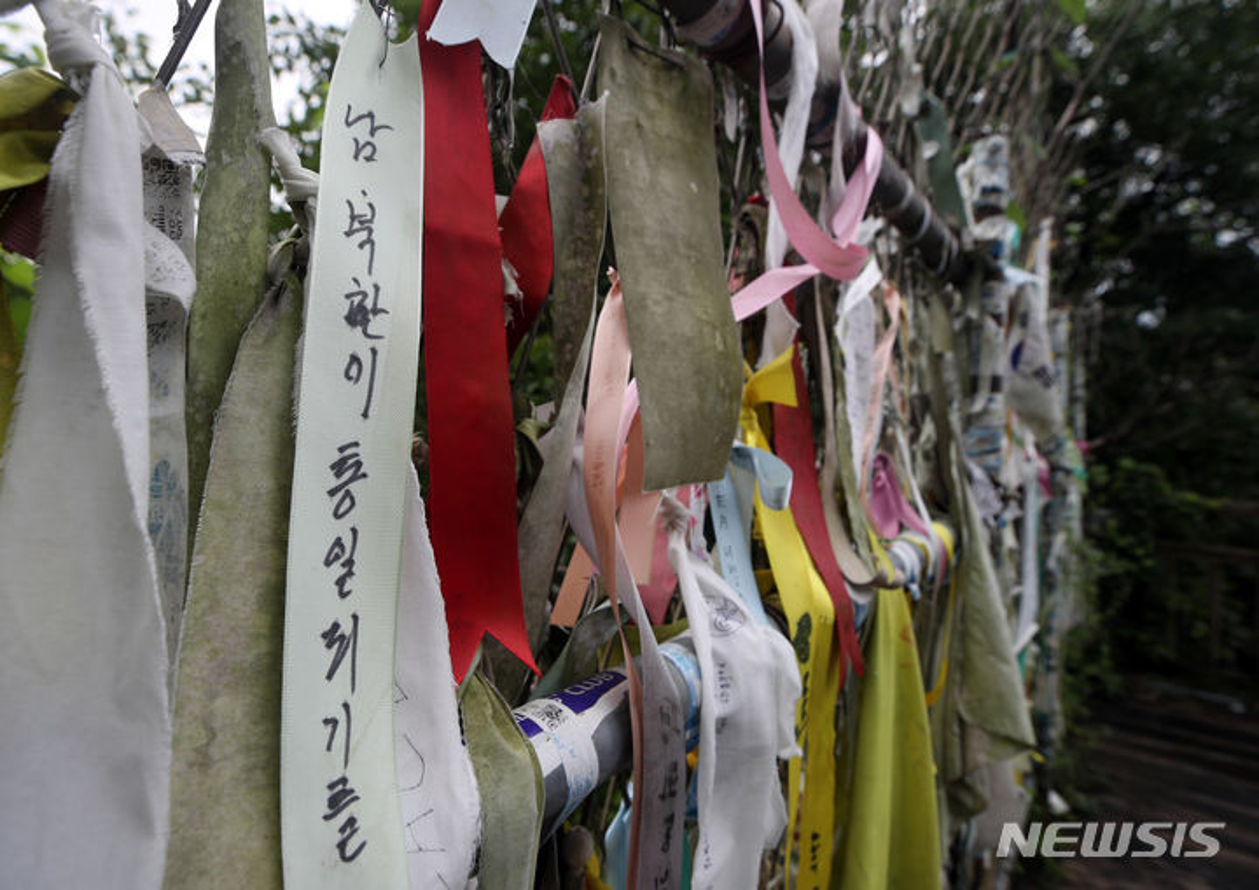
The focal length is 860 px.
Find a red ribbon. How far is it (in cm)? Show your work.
Pixel: (815, 514)
Edges: (794, 350), (857, 672)
Apparent size = √((857 - 794)² + (672 - 350)²) = 328 px
Physical size ≈ 22.0 cm
Distance from the camera = focal length × physical size / apparent size = 860 × 22.0 / 328 = 57.7 cm
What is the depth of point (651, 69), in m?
0.432
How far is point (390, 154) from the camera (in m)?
0.324
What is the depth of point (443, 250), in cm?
33.8
